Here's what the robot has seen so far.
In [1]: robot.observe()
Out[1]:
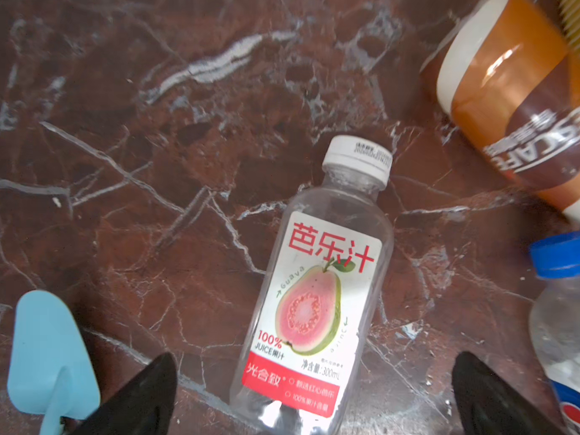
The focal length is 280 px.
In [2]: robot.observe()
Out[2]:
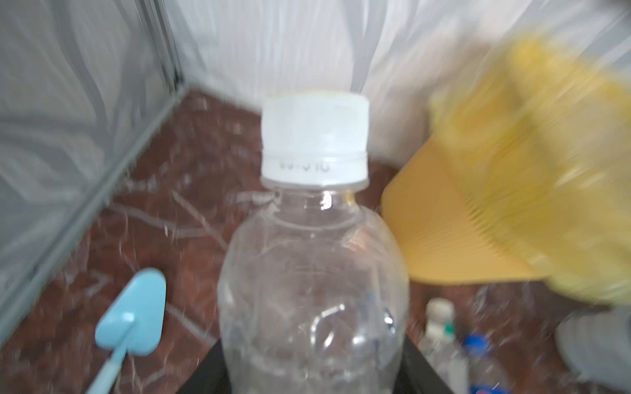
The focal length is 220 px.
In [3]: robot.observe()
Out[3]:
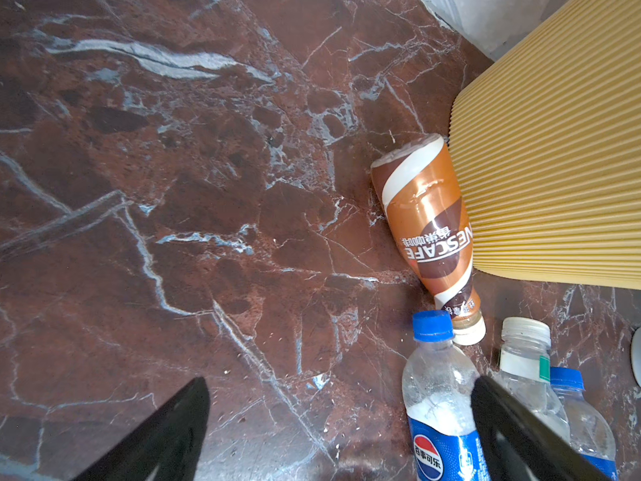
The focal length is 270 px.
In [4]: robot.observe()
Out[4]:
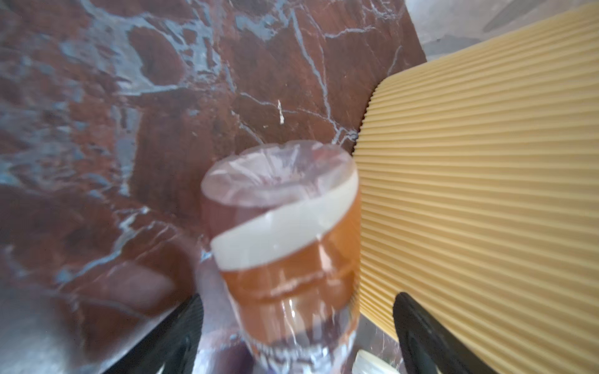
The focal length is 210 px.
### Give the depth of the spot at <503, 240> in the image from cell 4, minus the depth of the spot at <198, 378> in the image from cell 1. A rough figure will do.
-125 mm.

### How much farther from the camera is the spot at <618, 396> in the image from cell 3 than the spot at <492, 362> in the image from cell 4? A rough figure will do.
268 mm.

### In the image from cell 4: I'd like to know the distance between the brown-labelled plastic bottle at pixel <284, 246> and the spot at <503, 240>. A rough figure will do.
Around 95 mm.

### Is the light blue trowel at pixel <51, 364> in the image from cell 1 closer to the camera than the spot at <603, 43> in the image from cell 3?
No.

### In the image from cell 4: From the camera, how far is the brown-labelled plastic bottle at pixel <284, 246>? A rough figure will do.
Around 57 mm.

